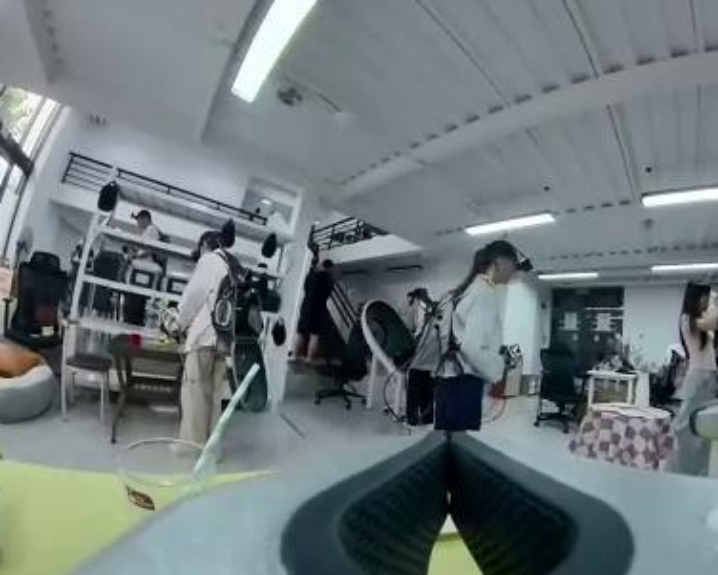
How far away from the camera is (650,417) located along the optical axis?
3.086 feet

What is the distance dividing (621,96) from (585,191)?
1685 millimetres

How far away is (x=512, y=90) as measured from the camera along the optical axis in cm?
177.5

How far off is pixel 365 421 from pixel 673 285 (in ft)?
18.20

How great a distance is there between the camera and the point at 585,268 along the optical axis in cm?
410.3

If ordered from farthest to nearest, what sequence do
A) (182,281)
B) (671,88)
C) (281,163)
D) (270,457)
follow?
(281,163)
(182,281)
(270,457)
(671,88)

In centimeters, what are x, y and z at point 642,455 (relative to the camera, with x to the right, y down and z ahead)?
(143.4, 94.2, 90.9)

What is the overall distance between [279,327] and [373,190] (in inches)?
87.38

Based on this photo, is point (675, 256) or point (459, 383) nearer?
point (459, 383)

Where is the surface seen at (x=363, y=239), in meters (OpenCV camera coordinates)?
(0.073, -0.913, 5.573)

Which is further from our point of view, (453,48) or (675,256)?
(675,256)

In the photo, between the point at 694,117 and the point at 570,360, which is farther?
the point at 570,360

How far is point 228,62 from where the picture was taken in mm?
1968

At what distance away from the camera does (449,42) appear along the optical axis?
1585 millimetres

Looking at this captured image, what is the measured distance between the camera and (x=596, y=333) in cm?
384.4

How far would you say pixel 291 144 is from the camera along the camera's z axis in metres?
3.31

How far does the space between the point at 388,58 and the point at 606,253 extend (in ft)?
15.53

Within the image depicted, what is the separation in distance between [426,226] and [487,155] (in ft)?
7.13

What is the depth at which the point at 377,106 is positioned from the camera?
7.917ft

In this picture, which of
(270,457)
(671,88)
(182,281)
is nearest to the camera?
(671,88)

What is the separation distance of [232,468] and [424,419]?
193.8cm

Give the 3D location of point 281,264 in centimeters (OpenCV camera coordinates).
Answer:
(-96.2, -28.1, 369.6)

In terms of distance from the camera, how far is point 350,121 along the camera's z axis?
7.517 feet
